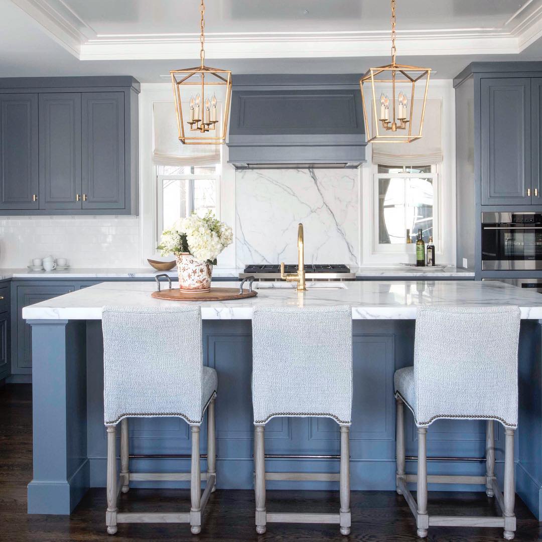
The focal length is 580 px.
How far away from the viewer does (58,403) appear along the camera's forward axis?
259 cm

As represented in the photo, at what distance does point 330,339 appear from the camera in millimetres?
2250

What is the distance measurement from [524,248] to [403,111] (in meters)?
2.62

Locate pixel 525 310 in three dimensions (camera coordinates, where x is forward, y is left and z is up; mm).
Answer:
(2441, -1066, -167)

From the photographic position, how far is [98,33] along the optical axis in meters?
4.43

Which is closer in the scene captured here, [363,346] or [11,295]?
[363,346]

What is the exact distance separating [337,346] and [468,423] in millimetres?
1003

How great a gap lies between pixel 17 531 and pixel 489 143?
164 inches

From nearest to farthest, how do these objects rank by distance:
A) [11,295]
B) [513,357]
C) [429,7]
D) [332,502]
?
[513,357], [332,502], [429,7], [11,295]

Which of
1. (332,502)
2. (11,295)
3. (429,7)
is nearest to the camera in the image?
(332,502)

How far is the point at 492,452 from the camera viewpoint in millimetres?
2723

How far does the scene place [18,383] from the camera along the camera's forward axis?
490 cm

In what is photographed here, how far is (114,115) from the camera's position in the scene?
16.4 ft

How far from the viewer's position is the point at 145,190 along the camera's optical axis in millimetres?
5414

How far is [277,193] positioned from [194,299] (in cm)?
282

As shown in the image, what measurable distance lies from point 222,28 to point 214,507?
3.32 m

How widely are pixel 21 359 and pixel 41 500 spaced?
97.7 inches

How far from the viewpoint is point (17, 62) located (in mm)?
4582

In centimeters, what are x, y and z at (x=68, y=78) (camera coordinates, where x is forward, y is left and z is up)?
(497, 173, 165)

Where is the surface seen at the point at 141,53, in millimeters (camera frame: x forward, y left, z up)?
(4566, 1018, 1707)

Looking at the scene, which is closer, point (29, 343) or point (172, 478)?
point (172, 478)

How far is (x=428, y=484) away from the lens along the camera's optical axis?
2791mm
